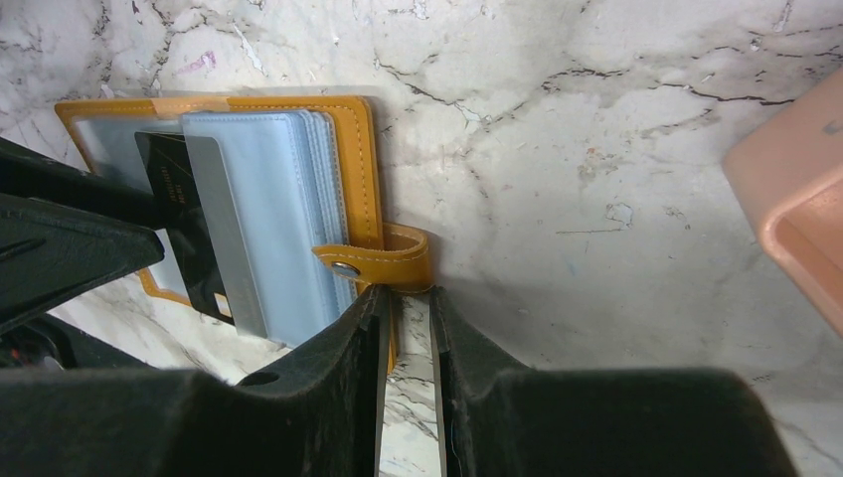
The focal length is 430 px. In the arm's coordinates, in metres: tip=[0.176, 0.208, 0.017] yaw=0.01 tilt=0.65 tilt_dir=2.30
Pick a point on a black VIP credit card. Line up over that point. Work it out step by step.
Black VIP credit card: at (162, 146)
Going straight down, the gripper lands at: (408, 296)
Offset right in the image ≈ -0.099 m
Offset up in the image ≈ 0.046 m
Image right, in the arm's axes = (cos(yaw), sin(yaw)) = (cos(0.01), sin(0.01)) = (1.000, 0.010)
Image up, in the arm's axes = (-sin(yaw), cos(yaw)) = (-0.010, 1.000)
Move = offset right · image right + offset up · image up = -0.099 · (1.000, 0.010) + 0.046 · (-0.010, 1.000) = (-0.099, 0.045) m
Target = tip + move = (0.176, 0.208) + (-0.099, 0.045) = (0.077, 0.253) m
Distance to move = √((-0.099)² + 0.045²) = 0.109 m
Lined up to begin with (within 0.02 m)? 0.109 ≥ 0.02, so no
